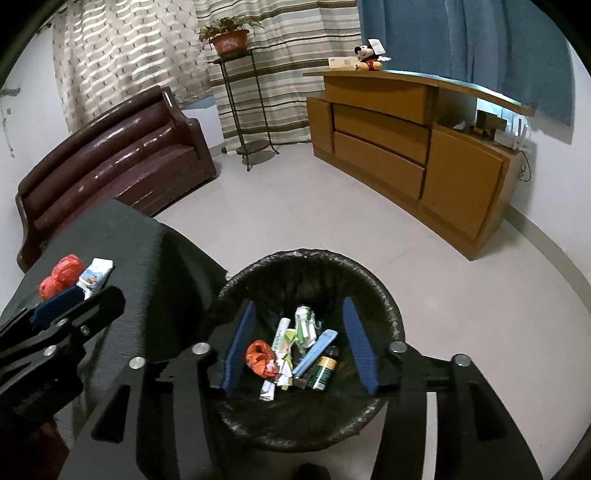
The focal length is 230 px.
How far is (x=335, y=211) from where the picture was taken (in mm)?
1165

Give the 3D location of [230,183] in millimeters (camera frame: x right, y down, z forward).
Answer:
(-508, -485, 1587)

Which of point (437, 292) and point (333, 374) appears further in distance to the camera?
point (437, 292)

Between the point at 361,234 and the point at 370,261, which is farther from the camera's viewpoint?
the point at 361,234

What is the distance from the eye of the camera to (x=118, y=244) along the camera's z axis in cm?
22.6

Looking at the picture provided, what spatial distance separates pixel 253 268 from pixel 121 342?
0.201 m

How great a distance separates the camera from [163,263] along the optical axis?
0.206 meters

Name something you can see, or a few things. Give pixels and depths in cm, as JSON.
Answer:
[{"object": "light blue strip", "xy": [316, 351], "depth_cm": 29.1}, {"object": "dark green-labelled container", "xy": [325, 369], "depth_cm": 27.2}, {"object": "orange crumpled wad", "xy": [260, 359], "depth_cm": 28.7}]

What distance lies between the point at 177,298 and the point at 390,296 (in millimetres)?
226

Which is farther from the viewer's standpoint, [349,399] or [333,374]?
[333,374]

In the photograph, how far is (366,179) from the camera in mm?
1249

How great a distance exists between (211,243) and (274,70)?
1504 millimetres

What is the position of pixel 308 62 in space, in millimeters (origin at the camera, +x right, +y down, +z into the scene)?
(78, -1465, 1337)

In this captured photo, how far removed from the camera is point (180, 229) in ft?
4.211

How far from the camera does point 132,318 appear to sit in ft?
0.467

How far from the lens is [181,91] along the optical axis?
5.044 ft

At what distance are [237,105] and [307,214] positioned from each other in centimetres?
129.5

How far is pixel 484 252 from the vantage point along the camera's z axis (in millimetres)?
796
